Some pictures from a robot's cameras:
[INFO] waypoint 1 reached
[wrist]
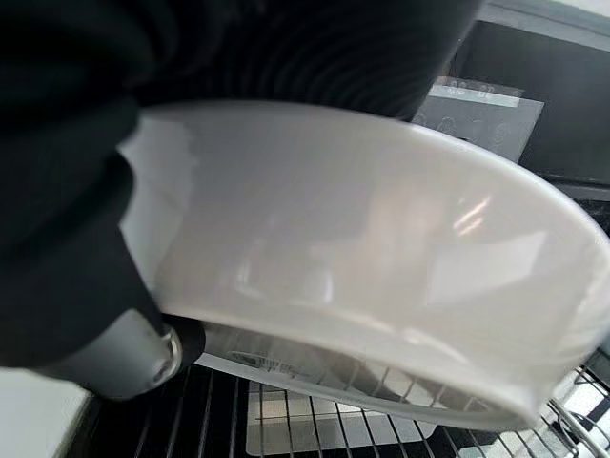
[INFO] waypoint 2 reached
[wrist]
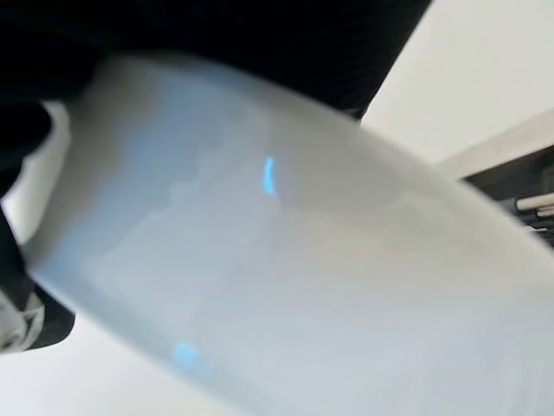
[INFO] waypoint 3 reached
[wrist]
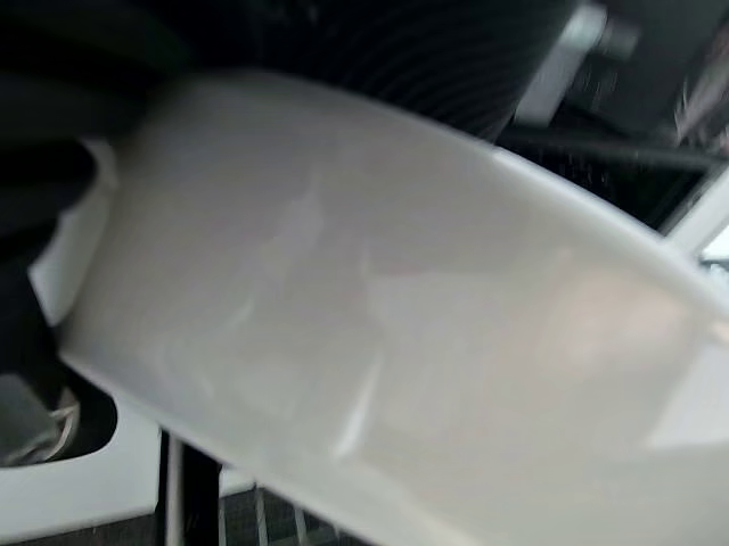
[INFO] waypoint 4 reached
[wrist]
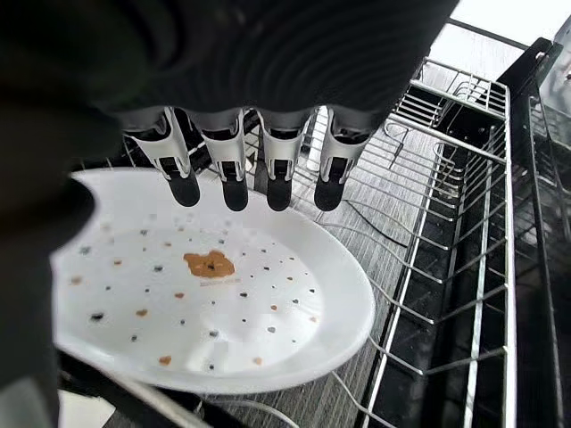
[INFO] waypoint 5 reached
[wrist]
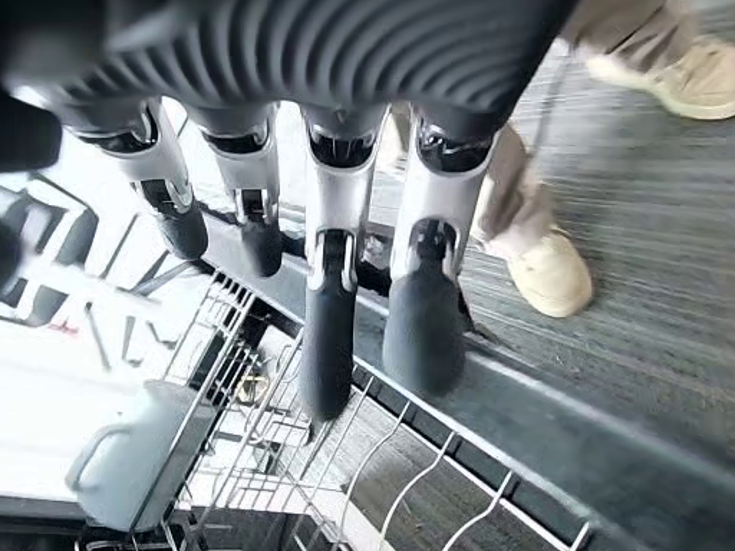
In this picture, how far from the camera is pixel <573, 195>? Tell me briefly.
I'd say 78.9 cm.
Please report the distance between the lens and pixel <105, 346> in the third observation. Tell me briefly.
6.0 cm, roughly.
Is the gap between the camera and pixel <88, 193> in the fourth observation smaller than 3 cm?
No
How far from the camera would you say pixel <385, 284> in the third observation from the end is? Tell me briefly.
Close to 5.2 cm.
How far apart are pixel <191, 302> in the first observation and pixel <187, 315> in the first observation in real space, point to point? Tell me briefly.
It's about 0.4 cm.
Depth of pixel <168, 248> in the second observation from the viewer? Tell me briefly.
It's about 7.8 cm away.
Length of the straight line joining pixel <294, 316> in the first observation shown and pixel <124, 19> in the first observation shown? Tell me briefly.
I'd say 6.5 cm.
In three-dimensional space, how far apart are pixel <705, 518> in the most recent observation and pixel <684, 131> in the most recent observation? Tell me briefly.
Roughly 78.3 cm.
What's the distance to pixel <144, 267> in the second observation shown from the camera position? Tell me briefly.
Approximately 8.3 cm.
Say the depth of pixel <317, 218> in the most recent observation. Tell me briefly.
Around 11.8 cm.
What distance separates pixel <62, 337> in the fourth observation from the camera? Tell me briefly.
Around 10.6 cm.
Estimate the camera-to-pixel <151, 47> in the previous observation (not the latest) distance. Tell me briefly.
Roughly 5.0 cm from the viewpoint.
